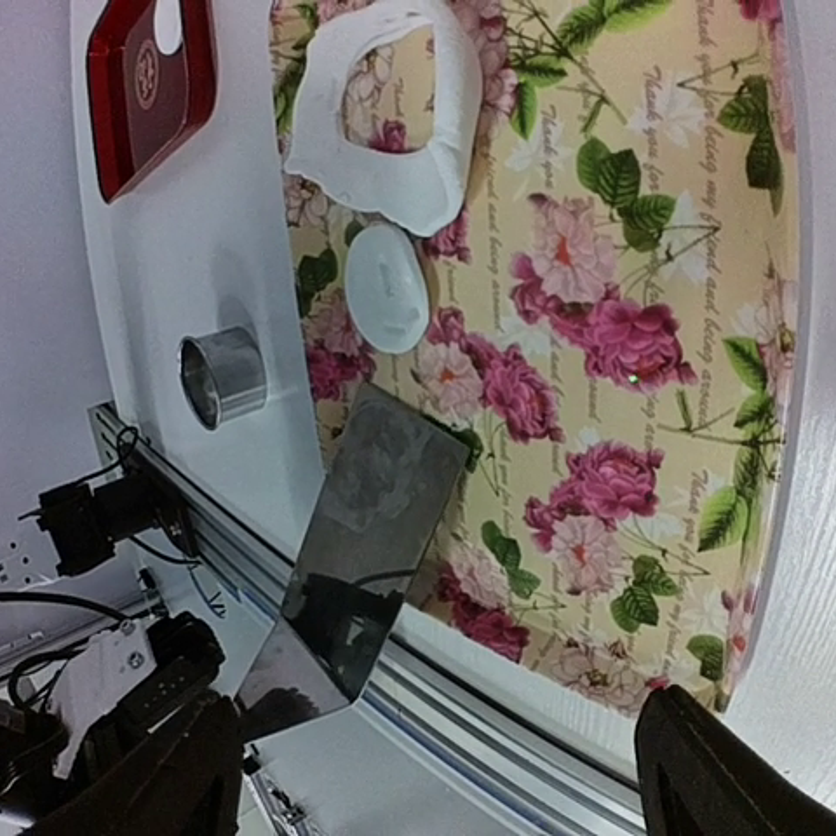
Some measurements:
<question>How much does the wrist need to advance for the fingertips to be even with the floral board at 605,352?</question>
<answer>I'd say 107 mm.</answer>
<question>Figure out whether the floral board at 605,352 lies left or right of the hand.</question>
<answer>Confirmed: right.</answer>
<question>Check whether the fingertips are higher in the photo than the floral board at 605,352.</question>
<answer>No.</answer>
